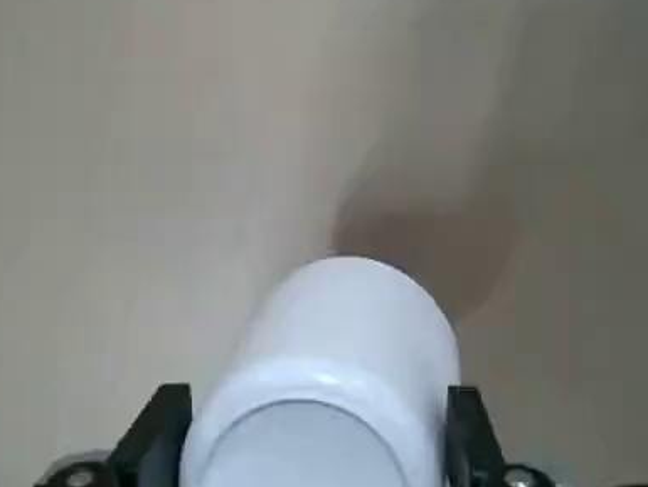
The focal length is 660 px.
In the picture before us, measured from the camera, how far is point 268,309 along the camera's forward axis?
0.176 metres

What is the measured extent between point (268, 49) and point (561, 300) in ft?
0.540

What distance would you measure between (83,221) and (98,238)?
0.41 inches

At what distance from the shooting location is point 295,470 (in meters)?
0.138

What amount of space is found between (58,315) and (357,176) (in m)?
0.154

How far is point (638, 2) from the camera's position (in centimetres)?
25.2

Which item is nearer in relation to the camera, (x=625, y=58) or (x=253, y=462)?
(x=253, y=462)

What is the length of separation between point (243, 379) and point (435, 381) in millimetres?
47

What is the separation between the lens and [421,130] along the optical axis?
0.273 metres

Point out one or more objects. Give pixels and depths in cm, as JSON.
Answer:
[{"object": "white cup", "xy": [317, 454], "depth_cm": 13.7}]

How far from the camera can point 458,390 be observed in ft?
0.469

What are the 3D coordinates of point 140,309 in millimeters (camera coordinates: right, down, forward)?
(-83, 29, 304)

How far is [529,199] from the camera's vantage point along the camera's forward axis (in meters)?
0.270

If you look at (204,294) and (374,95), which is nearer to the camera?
(374,95)

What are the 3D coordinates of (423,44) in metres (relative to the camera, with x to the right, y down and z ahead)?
(0.042, -0.083, 0.268)

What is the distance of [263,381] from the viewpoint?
13.7cm

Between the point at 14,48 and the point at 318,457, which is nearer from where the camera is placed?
the point at 318,457

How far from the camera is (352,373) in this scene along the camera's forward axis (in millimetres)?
137
